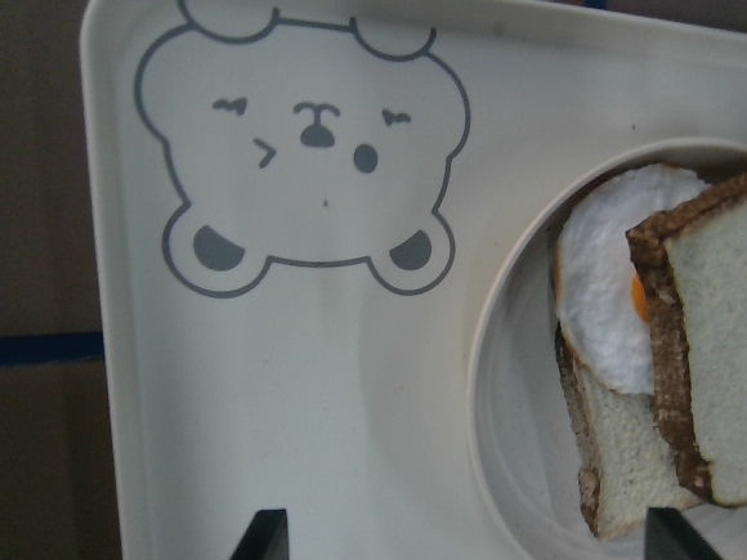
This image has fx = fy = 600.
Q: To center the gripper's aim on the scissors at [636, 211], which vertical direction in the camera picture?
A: I can't find the scissors in this picture.
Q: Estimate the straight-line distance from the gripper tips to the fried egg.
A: From the fingertips, the distance to the fried egg comes to 10.7 cm.
